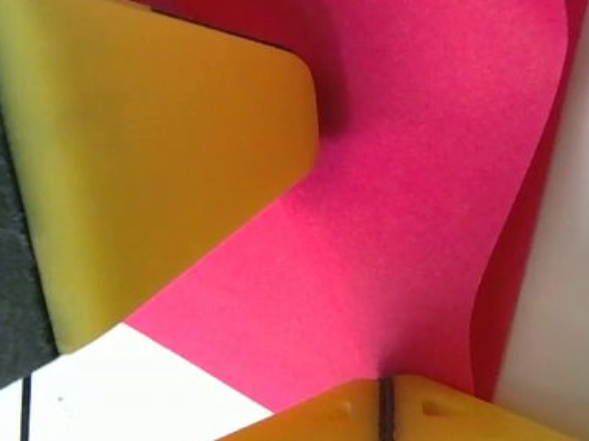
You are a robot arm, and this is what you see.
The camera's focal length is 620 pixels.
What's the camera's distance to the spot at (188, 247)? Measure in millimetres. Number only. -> 68
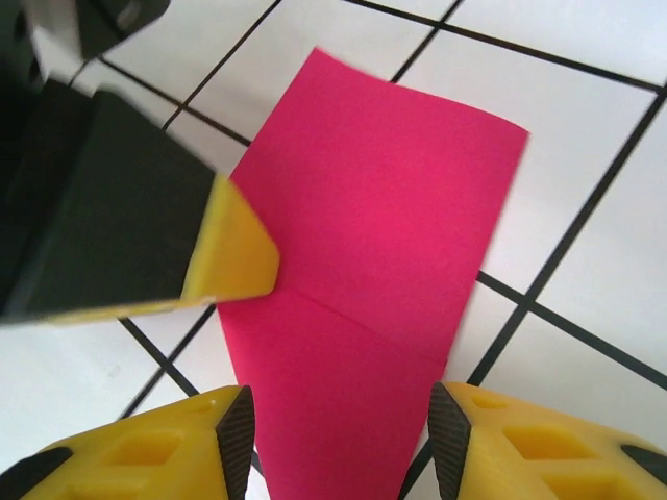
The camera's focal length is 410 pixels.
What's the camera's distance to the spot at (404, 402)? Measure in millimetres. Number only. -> 138
